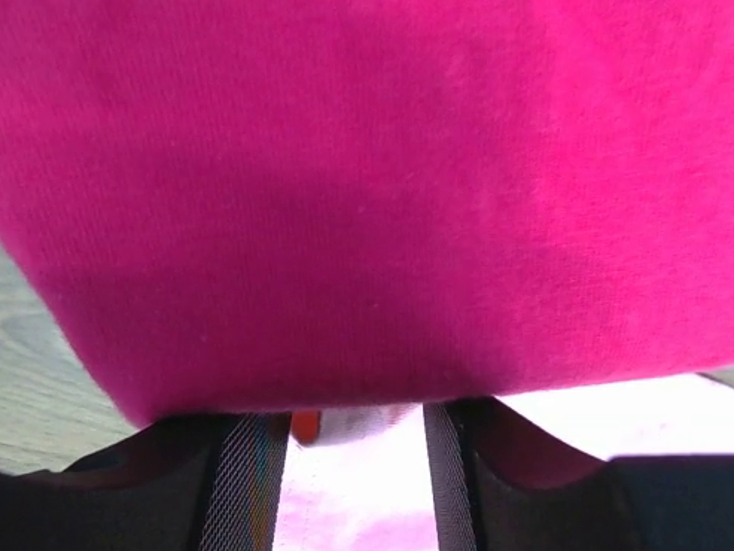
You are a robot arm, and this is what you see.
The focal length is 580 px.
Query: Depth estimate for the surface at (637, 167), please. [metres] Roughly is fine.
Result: roughly 0.09 m
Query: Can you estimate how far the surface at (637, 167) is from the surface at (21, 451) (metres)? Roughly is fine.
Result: roughly 0.18 m
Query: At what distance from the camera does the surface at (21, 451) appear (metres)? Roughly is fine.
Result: roughly 0.17 m
